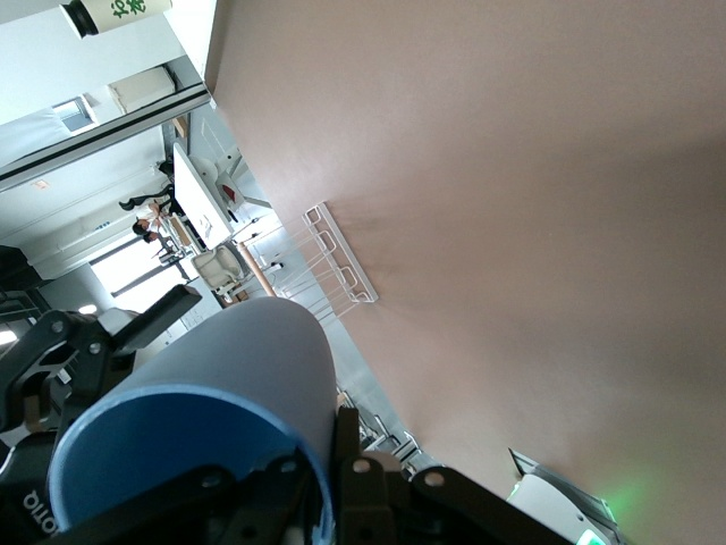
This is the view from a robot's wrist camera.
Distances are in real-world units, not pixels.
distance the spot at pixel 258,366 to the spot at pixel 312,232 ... 918 mm
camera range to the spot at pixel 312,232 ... 1033 mm
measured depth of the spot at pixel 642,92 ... 289 mm
